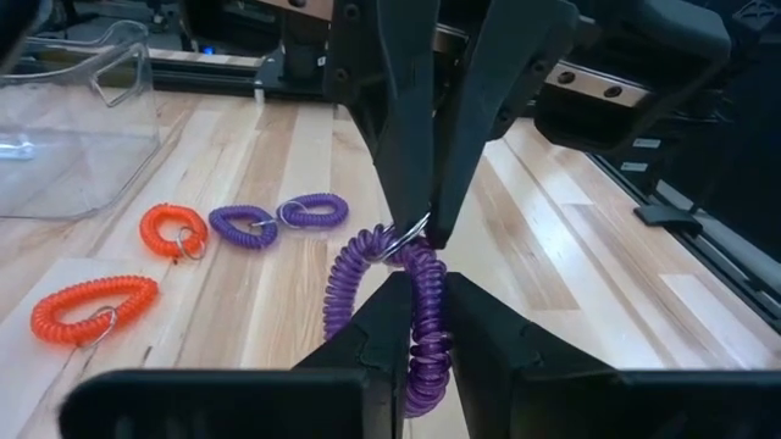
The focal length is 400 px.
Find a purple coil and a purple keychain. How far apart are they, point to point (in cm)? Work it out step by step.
Purple coil: at (253, 242), depth: about 29.3 cm
Purple keychain: at (294, 215), depth: about 32.1 cm
Gap in the image plane: about 3.2 cm
Depth gap = 32.1 - 29.3 = 2.8 cm
Straight-line distance = sqrt(gap in the image plane^2 + depth gap^2) = sqrt(3.2^2 + 2.8^2) = 4.3 cm
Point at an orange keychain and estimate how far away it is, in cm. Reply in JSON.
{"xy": [79, 333], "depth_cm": 21.4}
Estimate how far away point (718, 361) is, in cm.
26.0
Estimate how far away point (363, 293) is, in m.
0.272
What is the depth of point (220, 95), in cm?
54.0
